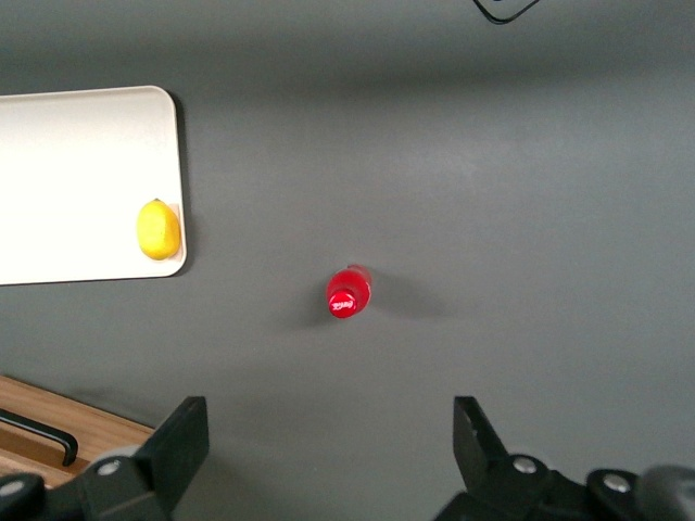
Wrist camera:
What is the camera-relative position of the handle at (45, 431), in millimetres, with the axes x forward, y right, z down?
[509, -377, 210]

I need the 3D location of the red bottle in the camera's coordinate frame (x forward, y right, z down). What is it in millimetres?
[434, -3, 33]

